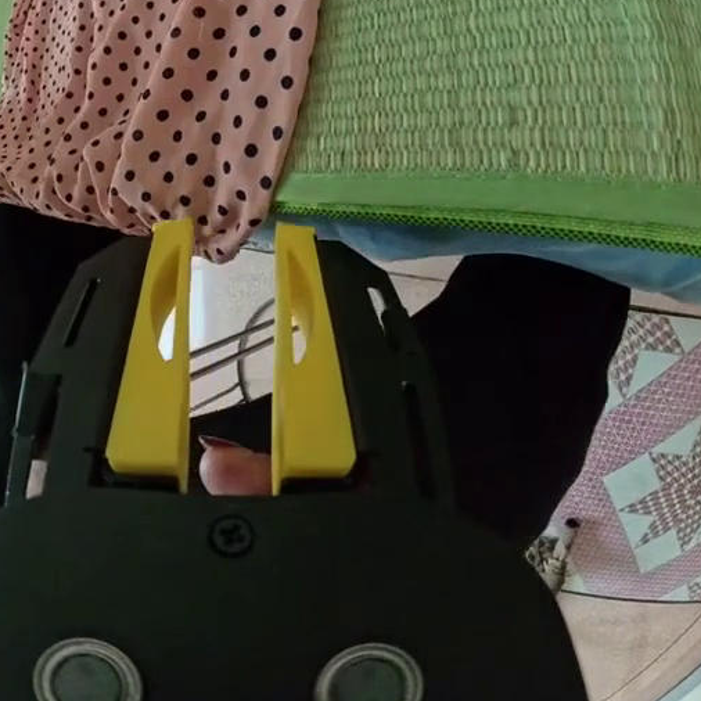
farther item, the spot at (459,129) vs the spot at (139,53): spot at (139,53)
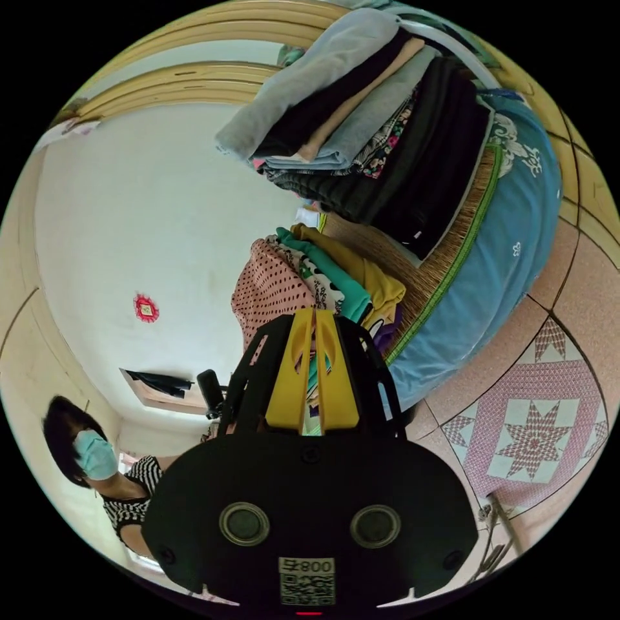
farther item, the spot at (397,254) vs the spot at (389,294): spot at (397,254)
